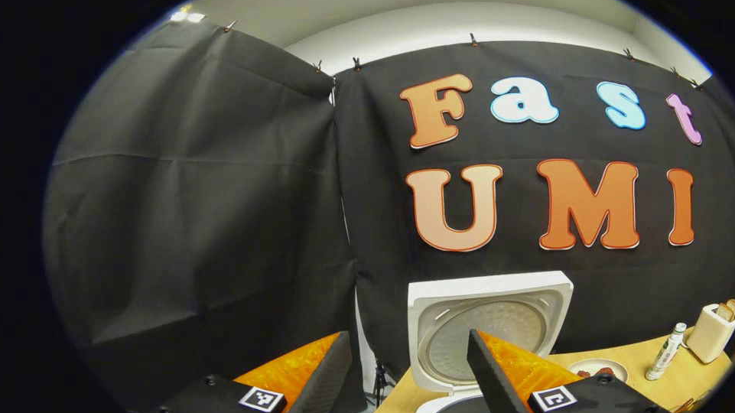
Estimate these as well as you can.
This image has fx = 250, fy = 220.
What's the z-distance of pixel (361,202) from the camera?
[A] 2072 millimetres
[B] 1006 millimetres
B
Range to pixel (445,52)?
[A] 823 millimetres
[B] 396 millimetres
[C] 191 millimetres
A
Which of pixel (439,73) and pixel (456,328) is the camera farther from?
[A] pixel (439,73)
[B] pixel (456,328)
A
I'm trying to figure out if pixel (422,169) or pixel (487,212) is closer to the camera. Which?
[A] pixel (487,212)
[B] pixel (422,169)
A
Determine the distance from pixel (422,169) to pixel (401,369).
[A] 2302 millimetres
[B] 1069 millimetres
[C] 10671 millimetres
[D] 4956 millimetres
B
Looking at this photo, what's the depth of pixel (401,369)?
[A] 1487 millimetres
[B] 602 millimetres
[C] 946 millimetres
C
